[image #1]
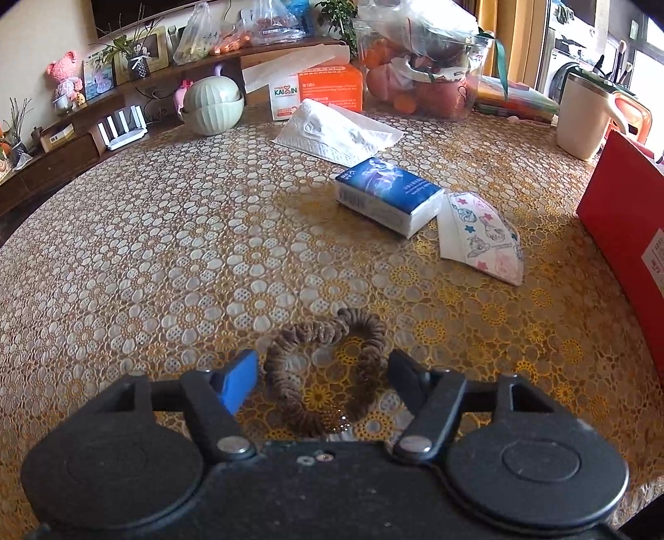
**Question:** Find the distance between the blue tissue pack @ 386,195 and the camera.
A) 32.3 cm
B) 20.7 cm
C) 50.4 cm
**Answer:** B) 20.7 cm

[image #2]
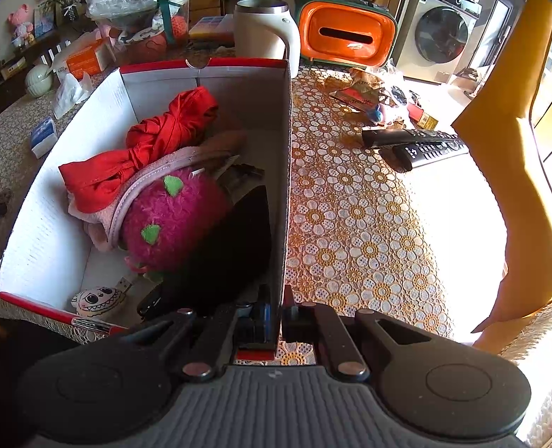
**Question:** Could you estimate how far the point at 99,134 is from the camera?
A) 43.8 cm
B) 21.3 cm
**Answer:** B) 21.3 cm

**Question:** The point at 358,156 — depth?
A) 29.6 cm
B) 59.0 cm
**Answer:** A) 29.6 cm

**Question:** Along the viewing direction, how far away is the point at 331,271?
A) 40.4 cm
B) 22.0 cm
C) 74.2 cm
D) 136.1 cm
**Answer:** B) 22.0 cm

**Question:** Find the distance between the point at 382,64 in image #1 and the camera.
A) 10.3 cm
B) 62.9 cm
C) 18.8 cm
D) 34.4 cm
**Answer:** D) 34.4 cm

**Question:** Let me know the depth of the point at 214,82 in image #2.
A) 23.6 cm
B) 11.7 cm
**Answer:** A) 23.6 cm

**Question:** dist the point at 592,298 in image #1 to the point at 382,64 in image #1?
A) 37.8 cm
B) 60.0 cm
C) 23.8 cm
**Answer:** A) 37.8 cm

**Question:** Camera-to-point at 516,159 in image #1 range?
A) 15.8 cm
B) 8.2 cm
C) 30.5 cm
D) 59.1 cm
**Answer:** C) 30.5 cm

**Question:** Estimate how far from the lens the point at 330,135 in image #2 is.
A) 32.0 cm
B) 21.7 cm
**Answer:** A) 32.0 cm

